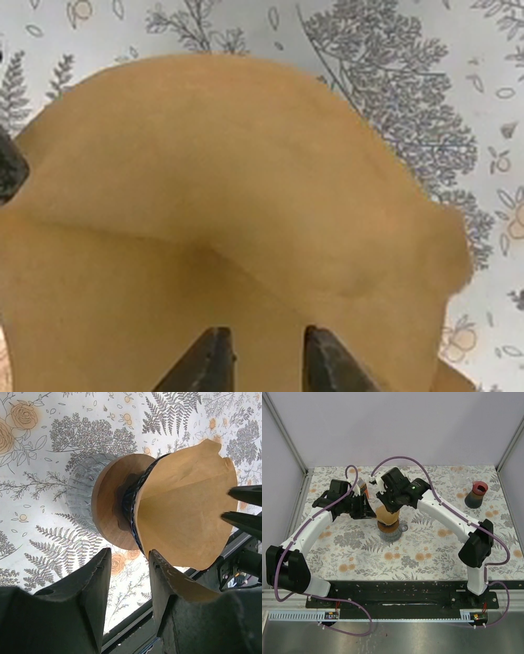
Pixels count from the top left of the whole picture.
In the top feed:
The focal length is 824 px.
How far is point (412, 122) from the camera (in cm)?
34.1
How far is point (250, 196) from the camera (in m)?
0.19
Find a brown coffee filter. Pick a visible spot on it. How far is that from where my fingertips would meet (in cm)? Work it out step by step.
Where the fingertips would meet: at (262, 350), depth ≈ 14.9 cm
Brown coffee filter: at (221, 181), depth ≈ 18.6 cm
Ahead = object depth − fingertip depth = 18.6 − 14.9 = 3.7 cm
Right of the fingertips ≈ -1.0 cm
Down from the fingertips ≈ -3.3 cm
Total distance = √(ahead² + right² + down²) = √(3.7² + (-1.0)² + (-3.3)²) = 5.1 cm
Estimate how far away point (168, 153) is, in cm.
17.6
